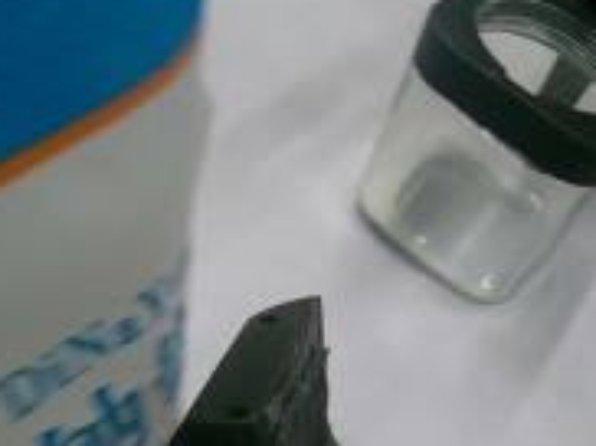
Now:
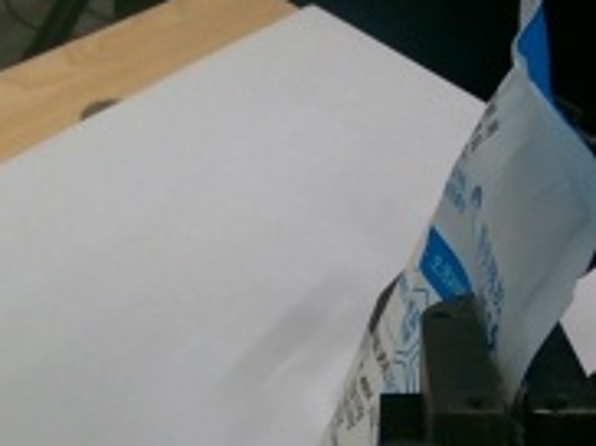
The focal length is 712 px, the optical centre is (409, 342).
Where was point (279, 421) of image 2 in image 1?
[272, 217]
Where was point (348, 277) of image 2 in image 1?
[370, 62]
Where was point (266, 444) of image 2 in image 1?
[252, 243]
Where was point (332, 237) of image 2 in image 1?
[349, 15]
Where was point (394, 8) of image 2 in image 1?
out of view
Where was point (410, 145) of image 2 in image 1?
out of view
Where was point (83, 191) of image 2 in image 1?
out of view
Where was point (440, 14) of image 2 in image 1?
out of view
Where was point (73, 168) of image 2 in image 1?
out of view
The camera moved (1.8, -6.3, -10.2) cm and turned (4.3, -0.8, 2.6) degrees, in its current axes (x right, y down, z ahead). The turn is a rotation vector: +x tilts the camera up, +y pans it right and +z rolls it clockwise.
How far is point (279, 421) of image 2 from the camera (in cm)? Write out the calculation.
Match in image 1: (272, 217)
Lens distortion: small
With the camera's turn undone = (272, 217) rotated by (-4.3, 0.8, -2.6) degrees = (279, 278)
Parallax in y = 278 - 421 = -143 px
Pixels from centre = 278 - 342 = -64 px
Depth = (focal length * move down - pixels from centre * move ahead) / parallax = (712 * (-6.3) - (-64) * (-10.2)) / (-143) = (-4485.6 - 652.8) / (-143) = -5138.4 / (-143) = 35.9 cm
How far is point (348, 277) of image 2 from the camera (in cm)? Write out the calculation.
Match in image 1: (370, 62)
Lens distortion: small
With the camera's turn undone = (370, 62) rotated by (-4.3, 0.8, -2.6) degrees = (370, 124)
Parallax in y = 124 - 277 = -153 px
Pixels from centre = 124 - 342 = -218 px
Depth = (focal length * move down - pixels from centre * move ahead) / parallax = (712 * (-6.3) - (-218) * (-10.2)) / (-153) = (-4485.6 - 2223.6) / (-153) = -6709.2 / (-153) = 43.9 cm
